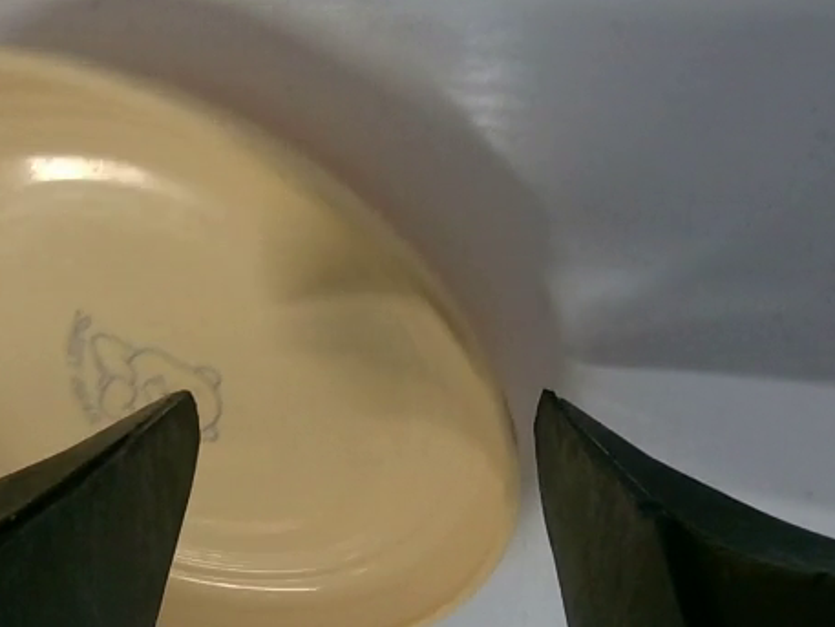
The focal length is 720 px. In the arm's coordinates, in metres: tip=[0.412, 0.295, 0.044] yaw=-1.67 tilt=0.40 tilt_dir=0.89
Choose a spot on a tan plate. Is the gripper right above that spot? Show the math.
Tan plate: at (39, 245)
Where the gripper would land: (399, 346)
Error right in the picture ≈ -0.090 m
Error up in the picture ≈ 0.015 m
Picture right, in the arm's axes = (cos(yaw), sin(yaw)) = (cos(-1.67), sin(-1.67)) = (-0.099, -0.995)
Picture up, in the arm's axes = (-sin(yaw), cos(yaw)) = (0.995, -0.099)
Move = error right × picture right + error up × picture up = -0.090 × (-0.099, -0.995) + 0.015 × (0.995, -0.099) = (0.024, 0.088) m
Goal = tip + move = (0.412, 0.295) + (0.024, 0.088) = (0.436, 0.383) m
Distance to move = √(0.024² + 0.088²) = 0.091 m
Lined up (within 0.02 m)? 0.091 ≥ 0.02, so no
